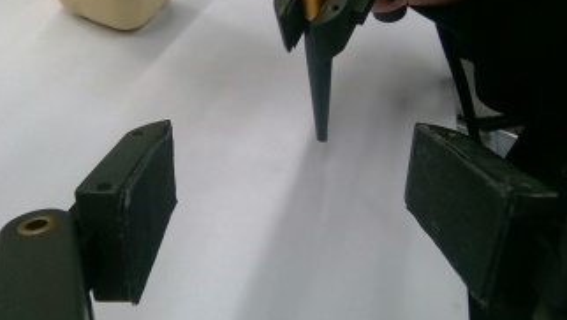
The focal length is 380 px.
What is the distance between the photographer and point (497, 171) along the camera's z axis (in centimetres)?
8.1

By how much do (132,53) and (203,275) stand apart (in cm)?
19.5

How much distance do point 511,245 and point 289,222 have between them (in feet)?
0.569

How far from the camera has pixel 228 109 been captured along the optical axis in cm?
29.0

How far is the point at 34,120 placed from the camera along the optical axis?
244mm

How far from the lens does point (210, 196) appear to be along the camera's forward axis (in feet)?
0.793

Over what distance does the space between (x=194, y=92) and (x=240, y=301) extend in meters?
0.162

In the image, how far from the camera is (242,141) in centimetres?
27.4

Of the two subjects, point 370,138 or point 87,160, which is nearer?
point 87,160

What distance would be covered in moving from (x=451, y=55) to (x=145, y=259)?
1.173 ft

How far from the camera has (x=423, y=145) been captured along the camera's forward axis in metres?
0.104

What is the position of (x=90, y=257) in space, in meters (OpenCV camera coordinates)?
(-0.036, 0.018, 0.070)

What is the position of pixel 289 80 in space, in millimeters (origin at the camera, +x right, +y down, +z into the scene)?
(5, -69, 327)

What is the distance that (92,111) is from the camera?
0.852ft

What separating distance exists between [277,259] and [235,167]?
2.70 inches

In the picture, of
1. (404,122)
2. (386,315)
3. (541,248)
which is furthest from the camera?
(404,122)

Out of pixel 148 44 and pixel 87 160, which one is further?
pixel 148 44

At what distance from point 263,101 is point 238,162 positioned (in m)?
0.066

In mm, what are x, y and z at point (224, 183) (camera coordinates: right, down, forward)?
(-39, 15, 250)

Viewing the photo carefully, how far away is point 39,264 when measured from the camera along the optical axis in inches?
2.28

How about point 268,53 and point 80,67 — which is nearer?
point 80,67

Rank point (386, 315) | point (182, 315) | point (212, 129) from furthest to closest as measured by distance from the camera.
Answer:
1. point (212, 129)
2. point (386, 315)
3. point (182, 315)

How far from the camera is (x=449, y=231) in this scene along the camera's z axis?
9.3 centimetres
